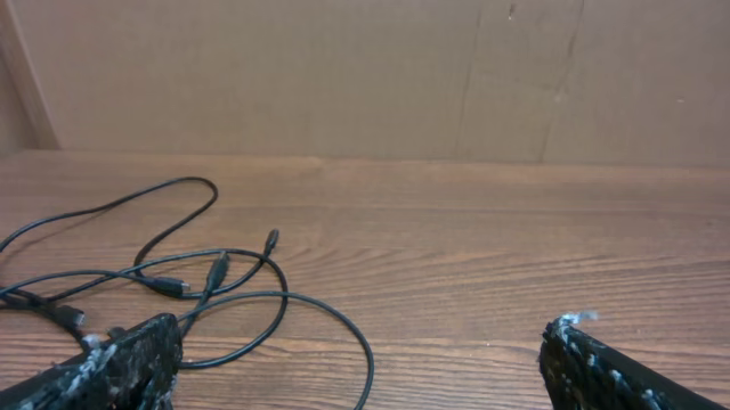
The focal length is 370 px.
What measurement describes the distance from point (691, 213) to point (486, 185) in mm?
267

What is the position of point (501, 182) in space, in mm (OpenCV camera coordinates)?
(202, -35, 554)

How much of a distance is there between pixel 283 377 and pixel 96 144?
22.74 inches

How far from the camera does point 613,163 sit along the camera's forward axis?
0.628 metres

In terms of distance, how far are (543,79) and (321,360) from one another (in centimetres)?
52.2

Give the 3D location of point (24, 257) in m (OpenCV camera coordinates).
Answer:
(-0.349, 0.053, 0.375)

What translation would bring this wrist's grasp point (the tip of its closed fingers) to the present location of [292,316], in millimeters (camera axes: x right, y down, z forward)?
(-62, 61, 222)

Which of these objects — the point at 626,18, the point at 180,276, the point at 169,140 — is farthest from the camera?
the point at 169,140

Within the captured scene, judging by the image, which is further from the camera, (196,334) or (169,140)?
(169,140)

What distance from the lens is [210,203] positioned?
477 millimetres

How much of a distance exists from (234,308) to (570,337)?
29.5 cm

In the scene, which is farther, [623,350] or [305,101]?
[305,101]

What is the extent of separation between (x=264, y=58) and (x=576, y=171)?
523 millimetres

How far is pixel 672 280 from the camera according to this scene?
369 millimetres

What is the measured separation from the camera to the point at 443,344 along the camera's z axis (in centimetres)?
29.7

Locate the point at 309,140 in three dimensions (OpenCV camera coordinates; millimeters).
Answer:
(-94, -108, 613)

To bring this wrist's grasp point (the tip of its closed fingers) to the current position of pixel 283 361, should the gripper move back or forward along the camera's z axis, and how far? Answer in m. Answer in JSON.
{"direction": "forward", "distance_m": 0.183}

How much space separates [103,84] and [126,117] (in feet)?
0.183

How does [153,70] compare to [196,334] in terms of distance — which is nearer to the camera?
[196,334]

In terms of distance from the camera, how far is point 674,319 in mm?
325

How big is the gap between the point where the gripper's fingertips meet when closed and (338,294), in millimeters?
254

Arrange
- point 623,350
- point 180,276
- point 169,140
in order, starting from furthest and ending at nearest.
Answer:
point 169,140 > point 180,276 > point 623,350

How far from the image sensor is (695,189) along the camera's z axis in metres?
0.551

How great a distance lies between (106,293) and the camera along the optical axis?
1.094ft

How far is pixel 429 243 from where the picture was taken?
1.372ft

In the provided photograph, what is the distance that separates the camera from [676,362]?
28.7 cm

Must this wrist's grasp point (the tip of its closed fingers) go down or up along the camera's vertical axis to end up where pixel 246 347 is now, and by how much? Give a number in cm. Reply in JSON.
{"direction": "down", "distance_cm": 7.6}
